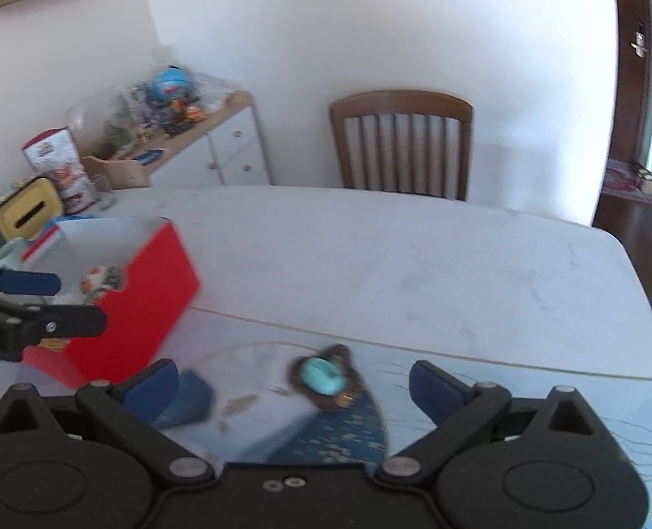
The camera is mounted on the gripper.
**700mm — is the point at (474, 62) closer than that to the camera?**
No.

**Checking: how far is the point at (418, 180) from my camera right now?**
Estimated at 1179mm.

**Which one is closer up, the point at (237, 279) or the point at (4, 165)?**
The point at (237, 279).

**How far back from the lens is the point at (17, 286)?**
It's about 198mm away.

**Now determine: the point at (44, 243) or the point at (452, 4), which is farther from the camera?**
The point at (452, 4) is further.

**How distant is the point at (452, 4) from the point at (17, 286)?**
I'd say 1185mm.

